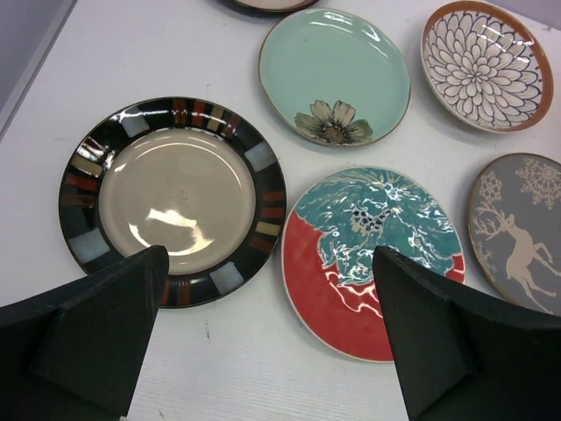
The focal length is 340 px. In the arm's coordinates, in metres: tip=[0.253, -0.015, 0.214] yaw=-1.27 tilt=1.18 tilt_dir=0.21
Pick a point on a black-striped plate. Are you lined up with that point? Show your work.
Black-striped plate: pixel (171, 197)
Spot straight below the gripper: (237, 287)
Gap right in the picture ≈ -0.072 m
Gap up in the picture ≈ 0.093 m
Picture right, in the arm's axes = (cos(yaw), sin(yaw)) = (cos(-1.27), sin(-1.27)) = (0.296, -0.955)
Picture up, in the arm's axes = (-sin(yaw), cos(yaw)) = (0.955, 0.296)
Move = gap right × picture right + gap up × picture up = -0.072 × (0.296, -0.955) + 0.093 × (0.955, 0.296) = (0.068, 0.096) m
New position = tip + move = (0.253, -0.015) + (0.068, 0.096) = (0.321, 0.081) m
Distance to move = √(0.068² + 0.096²) = 0.118 m
Lined up (within 0.02 m)? 0.118 ≥ 0.02, so no
